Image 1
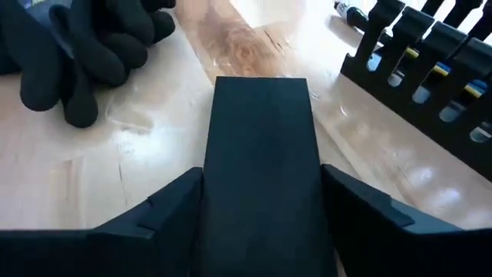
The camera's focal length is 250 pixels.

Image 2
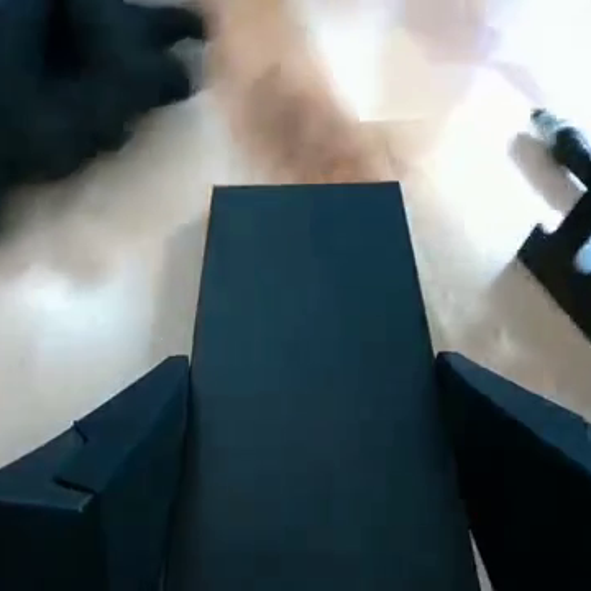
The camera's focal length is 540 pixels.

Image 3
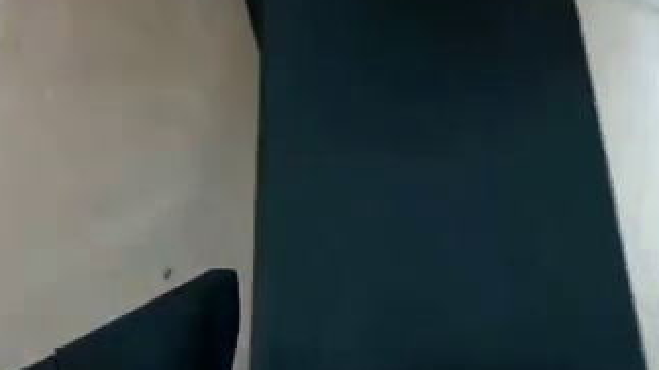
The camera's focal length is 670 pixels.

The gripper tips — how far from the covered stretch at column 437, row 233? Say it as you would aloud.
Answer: Three centimetres
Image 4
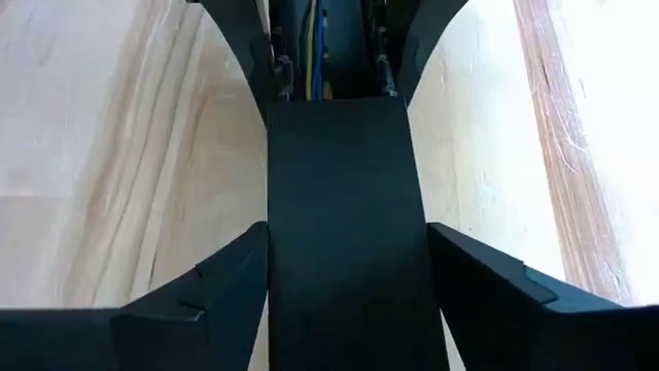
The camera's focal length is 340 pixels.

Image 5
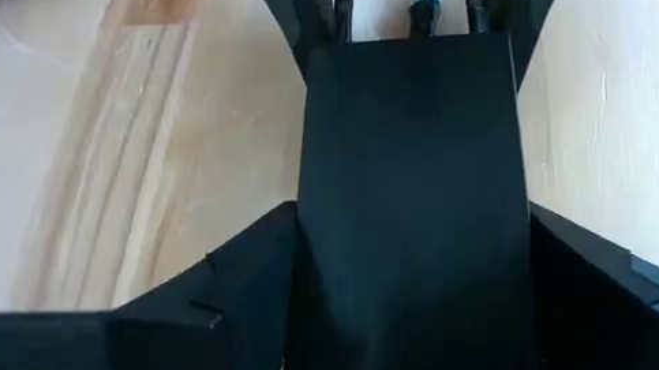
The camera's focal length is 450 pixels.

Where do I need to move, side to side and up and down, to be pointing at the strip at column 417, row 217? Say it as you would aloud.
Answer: Left by zero centimetres, up by one centimetre
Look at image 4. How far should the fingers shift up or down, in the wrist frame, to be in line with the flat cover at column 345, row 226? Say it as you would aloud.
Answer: Up by one centimetre
